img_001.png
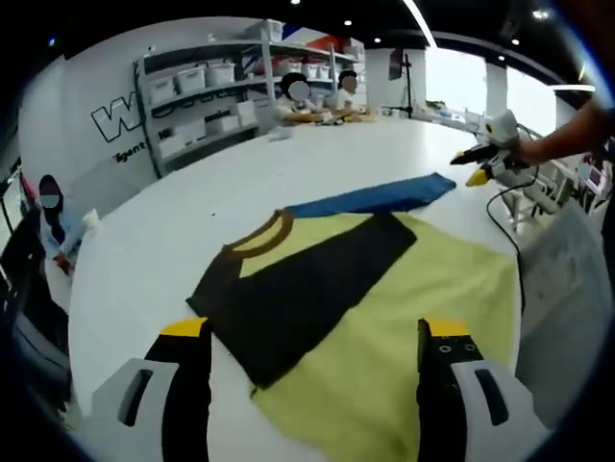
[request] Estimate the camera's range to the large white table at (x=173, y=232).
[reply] 372mm
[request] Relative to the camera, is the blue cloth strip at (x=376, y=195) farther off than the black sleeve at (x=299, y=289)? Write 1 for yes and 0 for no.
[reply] 1
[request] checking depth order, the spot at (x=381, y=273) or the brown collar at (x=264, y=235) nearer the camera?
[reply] the spot at (x=381, y=273)
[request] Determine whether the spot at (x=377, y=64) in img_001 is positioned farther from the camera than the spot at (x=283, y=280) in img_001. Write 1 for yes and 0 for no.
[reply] 1
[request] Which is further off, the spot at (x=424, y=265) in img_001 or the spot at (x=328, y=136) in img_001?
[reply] the spot at (x=328, y=136) in img_001
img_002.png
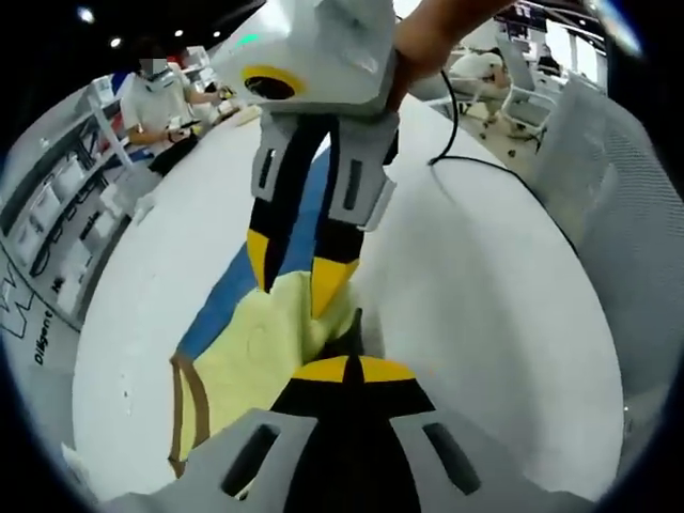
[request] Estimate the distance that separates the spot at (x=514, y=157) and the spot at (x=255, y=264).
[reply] 2105mm
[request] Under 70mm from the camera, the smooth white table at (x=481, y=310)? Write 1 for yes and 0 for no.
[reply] 0
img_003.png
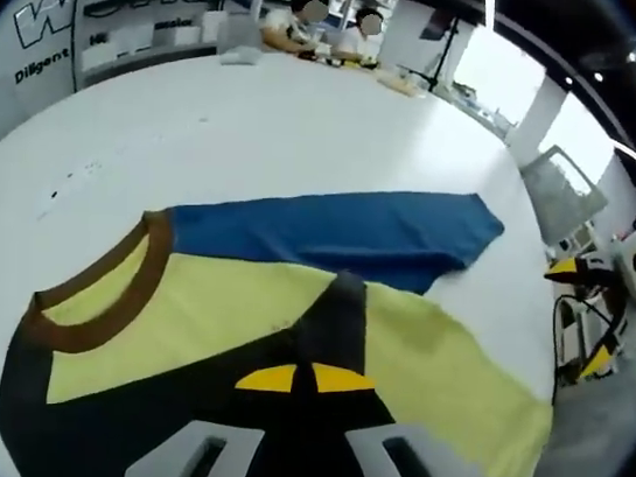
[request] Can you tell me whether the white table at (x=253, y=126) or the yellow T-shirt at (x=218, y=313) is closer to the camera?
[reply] the yellow T-shirt
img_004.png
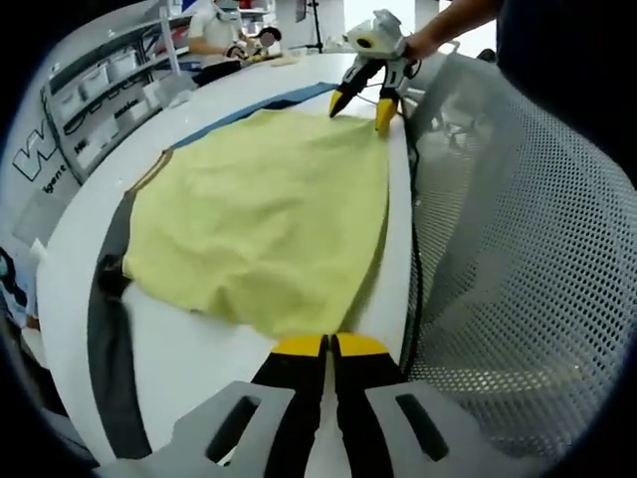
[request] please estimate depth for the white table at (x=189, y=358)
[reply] 118mm
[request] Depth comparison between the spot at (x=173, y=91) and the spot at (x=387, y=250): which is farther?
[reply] the spot at (x=173, y=91)
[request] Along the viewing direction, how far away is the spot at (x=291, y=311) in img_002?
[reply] 159mm
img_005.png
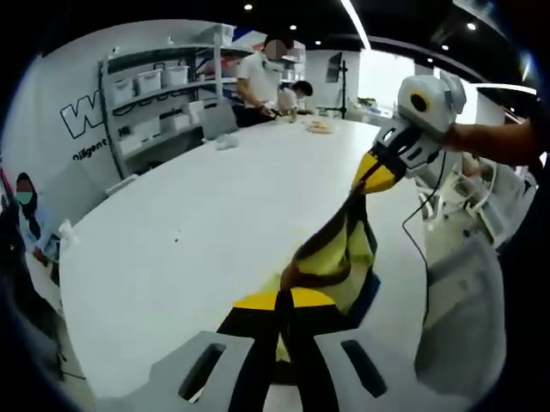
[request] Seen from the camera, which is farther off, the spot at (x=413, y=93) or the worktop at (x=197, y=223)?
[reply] the worktop at (x=197, y=223)
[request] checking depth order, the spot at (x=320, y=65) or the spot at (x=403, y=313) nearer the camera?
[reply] the spot at (x=403, y=313)
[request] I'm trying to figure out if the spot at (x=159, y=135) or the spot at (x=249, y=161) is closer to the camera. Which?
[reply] the spot at (x=249, y=161)
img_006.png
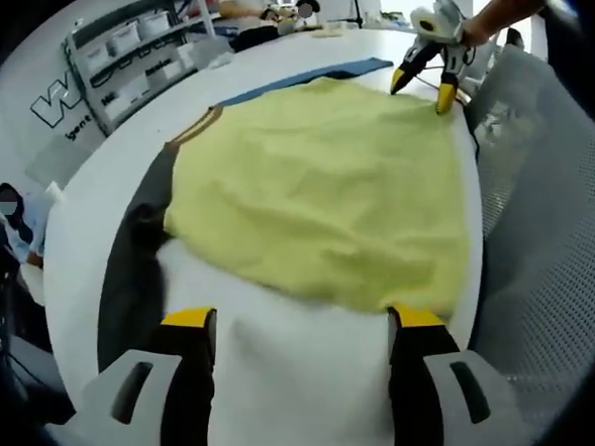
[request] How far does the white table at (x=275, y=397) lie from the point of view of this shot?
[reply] 100mm
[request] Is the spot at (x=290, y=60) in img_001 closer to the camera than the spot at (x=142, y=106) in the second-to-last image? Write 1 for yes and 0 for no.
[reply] 0
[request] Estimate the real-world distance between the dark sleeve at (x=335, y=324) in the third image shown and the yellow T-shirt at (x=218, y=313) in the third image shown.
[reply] 70mm
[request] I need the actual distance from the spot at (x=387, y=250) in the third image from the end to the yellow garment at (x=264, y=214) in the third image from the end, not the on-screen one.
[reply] 115mm
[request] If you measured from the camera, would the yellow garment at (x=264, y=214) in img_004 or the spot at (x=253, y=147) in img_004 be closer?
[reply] the yellow garment at (x=264, y=214) in img_004
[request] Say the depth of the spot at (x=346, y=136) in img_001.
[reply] 893mm
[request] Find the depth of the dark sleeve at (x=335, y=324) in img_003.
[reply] 140mm
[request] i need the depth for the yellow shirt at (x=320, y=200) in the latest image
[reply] 176mm
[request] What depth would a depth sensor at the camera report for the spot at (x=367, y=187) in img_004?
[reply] 208mm
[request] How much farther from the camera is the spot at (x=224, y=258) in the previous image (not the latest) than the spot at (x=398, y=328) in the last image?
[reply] 286mm
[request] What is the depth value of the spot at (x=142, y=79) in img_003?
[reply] 419mm
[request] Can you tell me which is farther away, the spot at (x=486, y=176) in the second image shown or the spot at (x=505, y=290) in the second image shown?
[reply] the spot at (x=486, y=176) in the second image shown
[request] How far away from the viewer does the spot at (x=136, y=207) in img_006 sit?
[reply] 217mm
